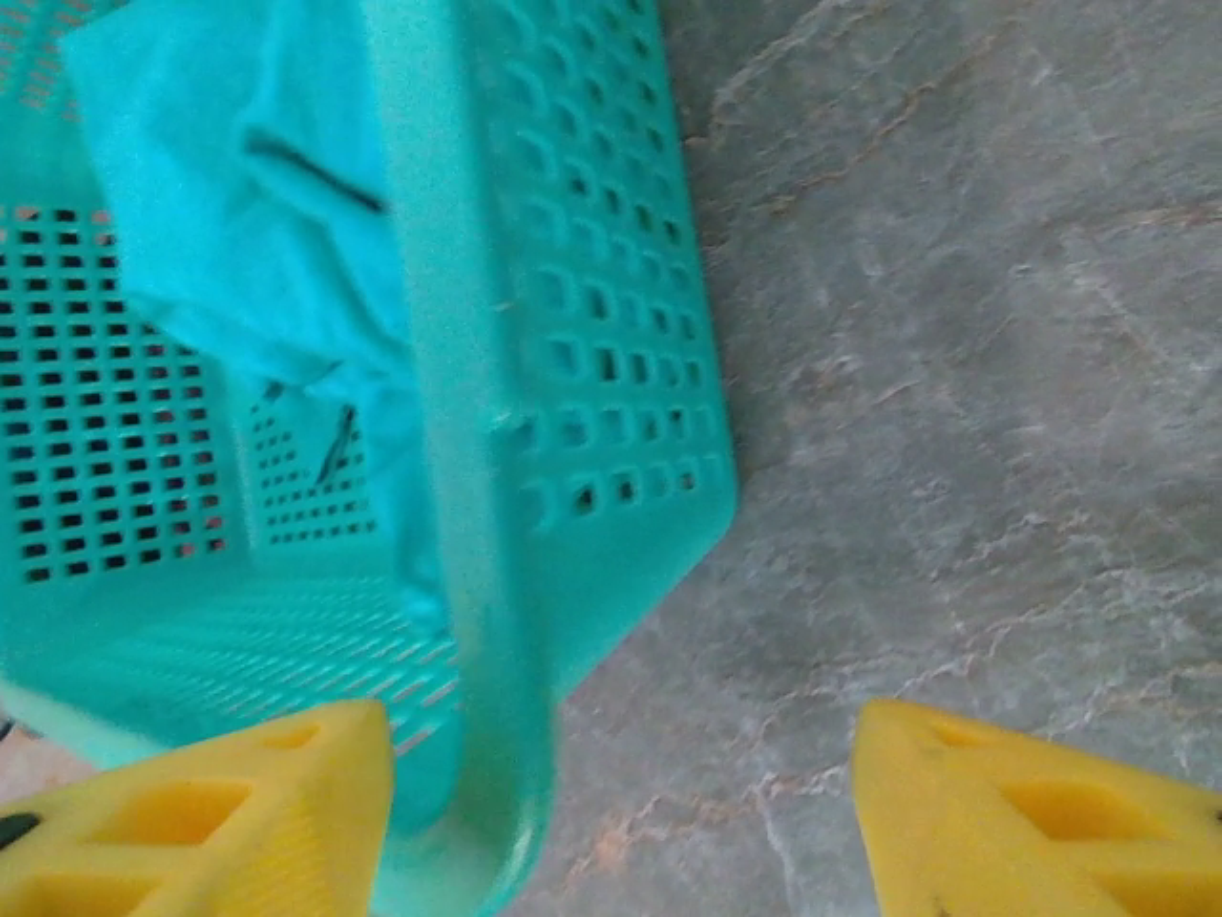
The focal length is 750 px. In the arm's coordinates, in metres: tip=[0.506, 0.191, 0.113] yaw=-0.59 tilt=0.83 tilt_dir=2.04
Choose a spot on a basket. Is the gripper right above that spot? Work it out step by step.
Basket: pixel (193, 593)
Going straight down, the gripper lands at: (621, 733)
Gap right in the picture: about -0.311 m
Gap up in the picture: about -0.051 m (measured parallel to the ground, though from here the point appears above the landing spot)
Picture right, in the arm's axes = (cos(yaw), sin(yaw)) = (cos(-0.59), sin(-0.59)) = (0.831, -0.556)
Picture up, in the arm's axes = (-sin(yaw), cos(yaw)) = (0.556, 0.831)
Move = gap right * picture right + gap up * picture up = -0.311 * (0.831, -0.556) + (-0.051) * (0.556, 0.831) = (-0.287, 0.131) m
Target = tip + move = (0.506, 0.191) + (-0.287, 0.131) = (0.219, 0.322) m
Distance to move = sqrt((-0.287)^2 + 0.131^2) = 0.315 m
Lined up (within 0.02 m)? 0.315 >= 0.02, so no
